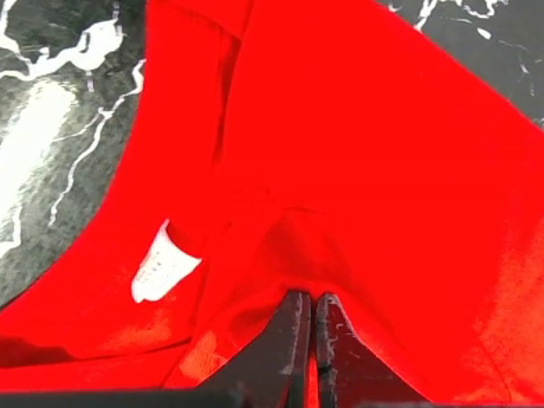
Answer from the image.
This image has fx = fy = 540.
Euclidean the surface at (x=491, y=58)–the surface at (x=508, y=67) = 0.9 centimeters
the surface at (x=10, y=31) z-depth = 19.8 centimeters
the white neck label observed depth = 20.4 centimeters
